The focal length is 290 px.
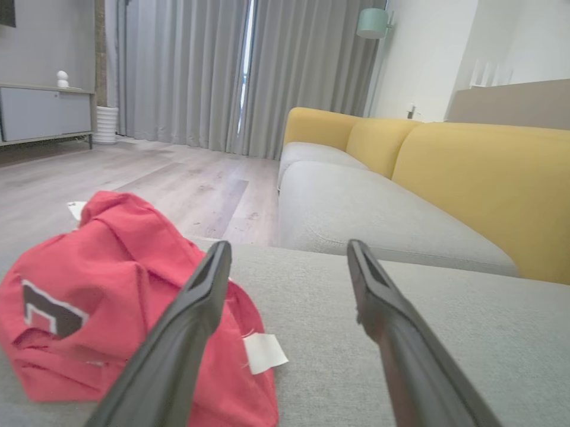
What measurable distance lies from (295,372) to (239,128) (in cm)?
360.5

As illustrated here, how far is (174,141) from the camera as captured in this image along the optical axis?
11.856 ft

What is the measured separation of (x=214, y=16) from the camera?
10.643 ft

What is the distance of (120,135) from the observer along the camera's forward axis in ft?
11.696

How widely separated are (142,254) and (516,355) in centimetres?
36.9

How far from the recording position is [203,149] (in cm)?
355.3

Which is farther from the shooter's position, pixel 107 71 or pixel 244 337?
pixel 107 71

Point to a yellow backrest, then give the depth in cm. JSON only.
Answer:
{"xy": [531, 184], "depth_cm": 76.0}

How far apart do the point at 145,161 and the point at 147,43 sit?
169.1cm

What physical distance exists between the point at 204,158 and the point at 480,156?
8.485 ft

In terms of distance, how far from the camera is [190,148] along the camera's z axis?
348.0 cm

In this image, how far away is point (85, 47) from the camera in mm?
2802

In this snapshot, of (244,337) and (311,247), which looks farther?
(311,247)

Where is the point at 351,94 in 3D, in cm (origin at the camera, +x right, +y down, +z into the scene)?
(78.8, -141.7, 351.2)

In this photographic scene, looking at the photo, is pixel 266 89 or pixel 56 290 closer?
pixel 56 290

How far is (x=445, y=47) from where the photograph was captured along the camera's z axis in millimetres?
1904

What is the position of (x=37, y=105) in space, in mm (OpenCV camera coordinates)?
(-1643, -718, 1911)

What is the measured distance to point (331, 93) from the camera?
3499mm
